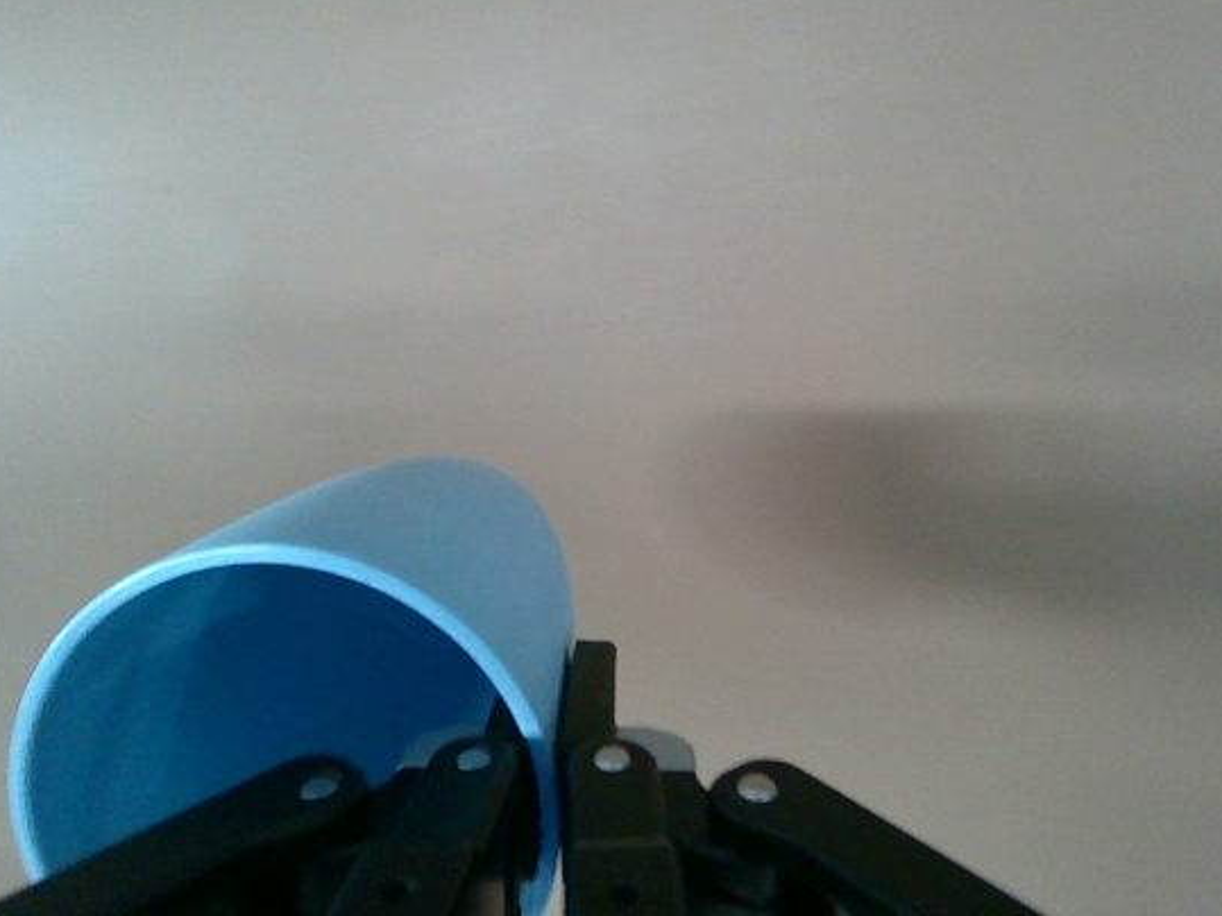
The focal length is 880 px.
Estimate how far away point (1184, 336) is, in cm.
30.4
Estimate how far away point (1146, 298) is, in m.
0.30
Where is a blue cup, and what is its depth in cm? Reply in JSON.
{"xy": [357, 622], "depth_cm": 20.4}
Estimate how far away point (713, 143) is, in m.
0.34
